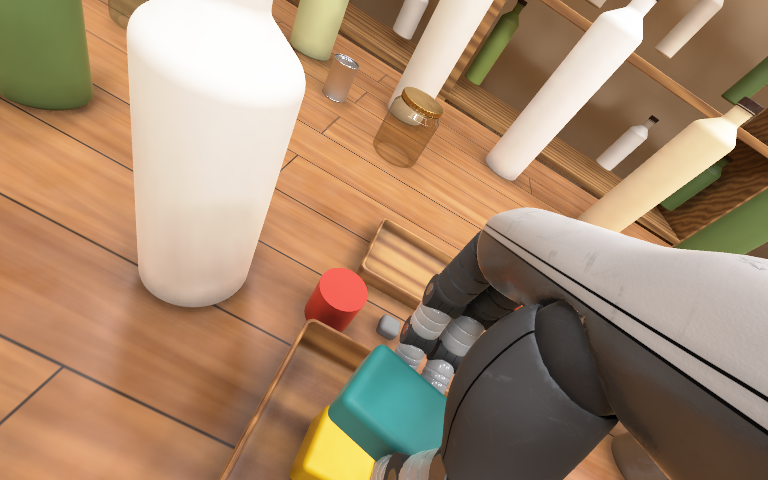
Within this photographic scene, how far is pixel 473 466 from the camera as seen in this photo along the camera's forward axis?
103 mm

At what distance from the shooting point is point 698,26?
1.292 metres

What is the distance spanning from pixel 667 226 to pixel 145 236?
218.9cm

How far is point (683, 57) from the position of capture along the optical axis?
179.6 cm

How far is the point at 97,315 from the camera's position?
1.048ft

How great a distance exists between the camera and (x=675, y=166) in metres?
0.817

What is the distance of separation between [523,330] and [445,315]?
0.119 metres

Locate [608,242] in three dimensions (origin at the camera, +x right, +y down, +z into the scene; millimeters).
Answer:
(64, 1, 96)

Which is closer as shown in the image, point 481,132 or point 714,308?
point 714,308

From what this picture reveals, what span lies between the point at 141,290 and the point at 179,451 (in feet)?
0.536

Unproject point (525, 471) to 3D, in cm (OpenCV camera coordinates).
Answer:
(4.0, 6.5, 9.5)

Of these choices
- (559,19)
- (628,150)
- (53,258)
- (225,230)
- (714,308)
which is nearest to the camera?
(714,308)

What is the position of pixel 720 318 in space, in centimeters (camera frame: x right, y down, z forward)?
(6.4, 1.5, 6.4)

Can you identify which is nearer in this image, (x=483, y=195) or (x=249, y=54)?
(x=249, y=54)

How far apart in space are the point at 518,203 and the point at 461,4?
1.626 ft

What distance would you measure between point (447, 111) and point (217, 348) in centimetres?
105.1

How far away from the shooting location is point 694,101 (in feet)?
4.294

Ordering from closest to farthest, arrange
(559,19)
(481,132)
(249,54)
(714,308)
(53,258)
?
(714,308), (249,54), (53,258), (481,132), (559,19)

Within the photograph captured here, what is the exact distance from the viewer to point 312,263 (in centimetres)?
47.4

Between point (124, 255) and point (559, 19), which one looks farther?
point (559, 19)

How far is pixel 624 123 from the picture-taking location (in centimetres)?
204.9

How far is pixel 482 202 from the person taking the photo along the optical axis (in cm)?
83.0

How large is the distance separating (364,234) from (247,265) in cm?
23.0
